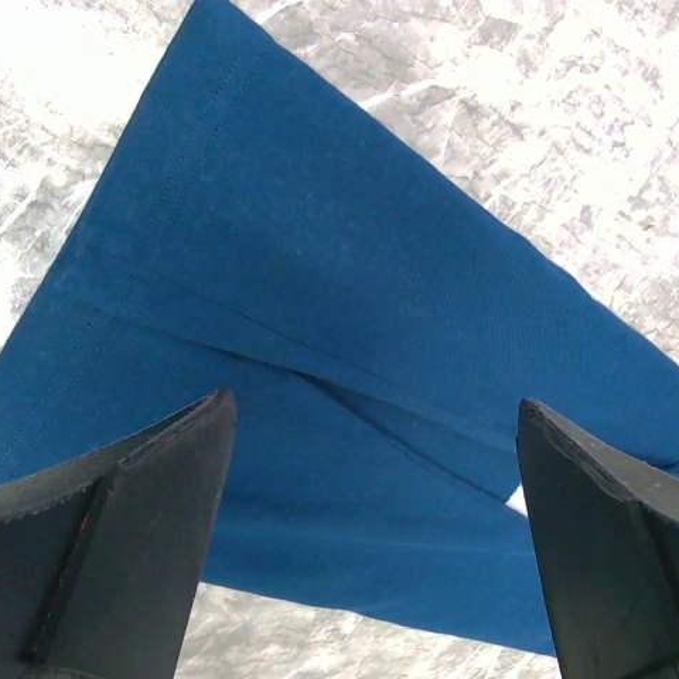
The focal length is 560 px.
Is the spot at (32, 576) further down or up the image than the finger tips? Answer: down
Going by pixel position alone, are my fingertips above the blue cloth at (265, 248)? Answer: no
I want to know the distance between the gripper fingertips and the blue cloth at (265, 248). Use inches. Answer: 4.2
